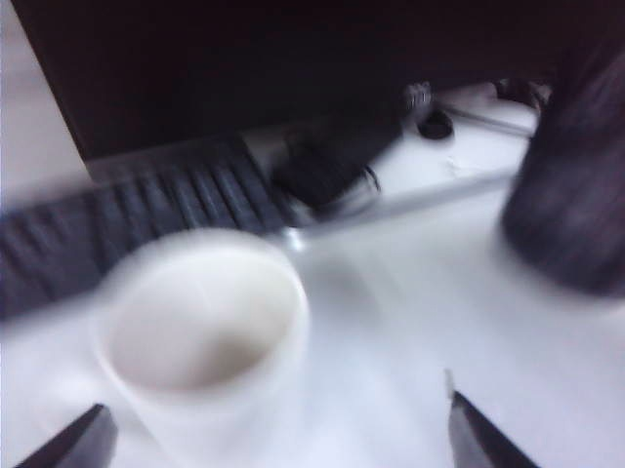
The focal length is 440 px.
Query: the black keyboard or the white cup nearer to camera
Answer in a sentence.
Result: The white cup is nearer the lens.
